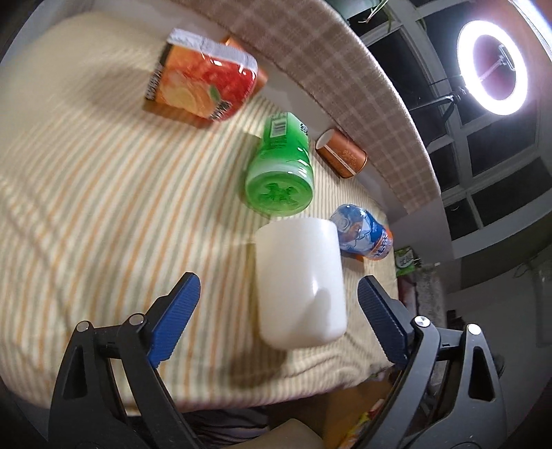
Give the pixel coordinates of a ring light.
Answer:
(493, 67)

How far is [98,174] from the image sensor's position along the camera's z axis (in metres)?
0.115

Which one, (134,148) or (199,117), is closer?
(134,148)

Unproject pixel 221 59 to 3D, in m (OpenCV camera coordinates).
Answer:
(-0.048, -0.140, 0.144)

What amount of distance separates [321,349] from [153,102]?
32.7 centimetres

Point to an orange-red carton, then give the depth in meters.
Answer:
(204,81), 0.149 meters

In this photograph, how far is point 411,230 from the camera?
673mm

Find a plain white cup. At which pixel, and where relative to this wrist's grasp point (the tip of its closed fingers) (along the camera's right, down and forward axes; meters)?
(300, 282), offset (0.017, 0.008, 0.009)

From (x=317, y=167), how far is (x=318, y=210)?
0.093 m

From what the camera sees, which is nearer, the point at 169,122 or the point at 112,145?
the point at 112,145

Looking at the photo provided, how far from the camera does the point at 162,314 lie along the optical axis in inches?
2.80

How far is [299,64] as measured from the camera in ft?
0.864

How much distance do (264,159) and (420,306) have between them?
1.216m

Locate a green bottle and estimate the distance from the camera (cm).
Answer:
(281, 166), 17.8 cm

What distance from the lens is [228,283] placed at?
0.167m

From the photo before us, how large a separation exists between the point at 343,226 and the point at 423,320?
21.6 centimetres

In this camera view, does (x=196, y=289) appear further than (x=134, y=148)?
No

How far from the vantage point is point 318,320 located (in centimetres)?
13.0

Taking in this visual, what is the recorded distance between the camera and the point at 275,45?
237 mm

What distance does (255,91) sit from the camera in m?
0.253

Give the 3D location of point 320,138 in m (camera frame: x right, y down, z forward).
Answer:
(0.084, -0.153, 0.379)
